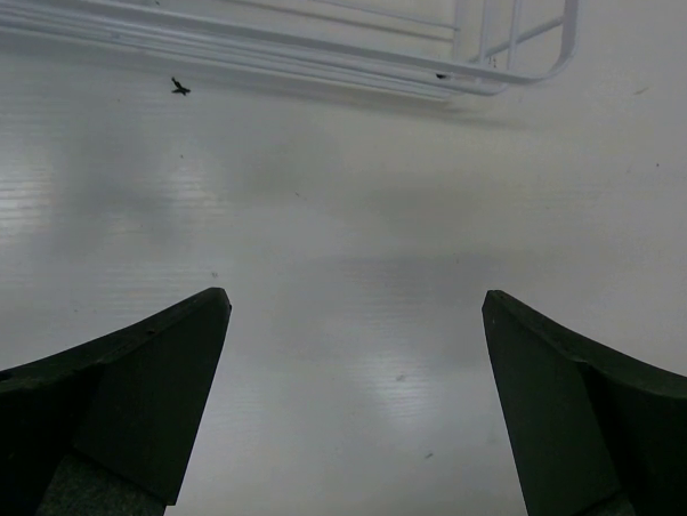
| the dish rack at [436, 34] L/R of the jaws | right |
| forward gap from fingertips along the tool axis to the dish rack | 21cm |
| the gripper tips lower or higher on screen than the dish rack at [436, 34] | lower |
